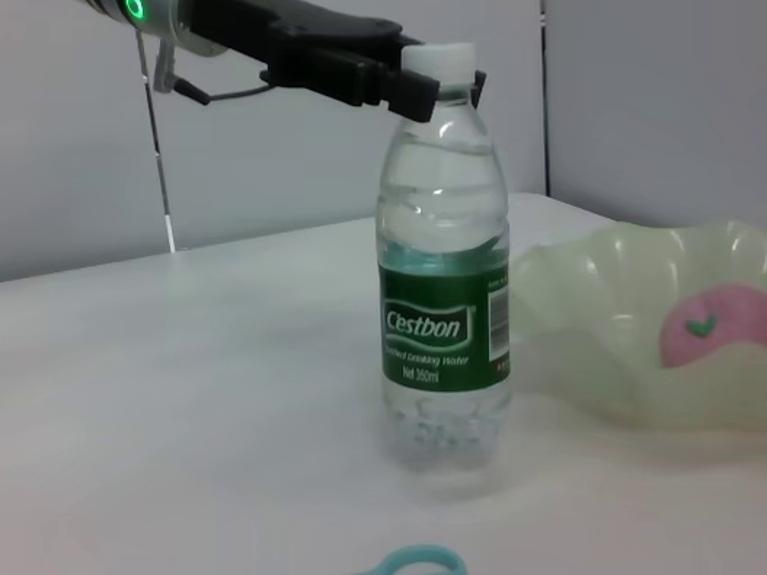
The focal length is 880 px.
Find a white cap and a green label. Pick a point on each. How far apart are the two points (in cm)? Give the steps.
White cap: pixel (447, 64), depth ~ 38.4 cm
Green label: pixel (444, 323), depth ~ 40.0 cm
Gap across the image ~ 11.5 cm
Depth gap = 40.0 - 38.4 = 1.6 cm
Straight-line distance = sqrt(gap across the image**2 + depth gap**2) = sqrt(11.5**2 + 1.6**2) = 11.6 cm
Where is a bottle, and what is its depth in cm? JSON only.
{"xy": [441, 217], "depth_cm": 39.0}
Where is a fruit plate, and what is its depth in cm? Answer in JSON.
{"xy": [593, 299], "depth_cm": 55.9}
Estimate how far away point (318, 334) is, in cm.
61.8
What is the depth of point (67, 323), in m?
0.686
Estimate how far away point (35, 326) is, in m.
0.689
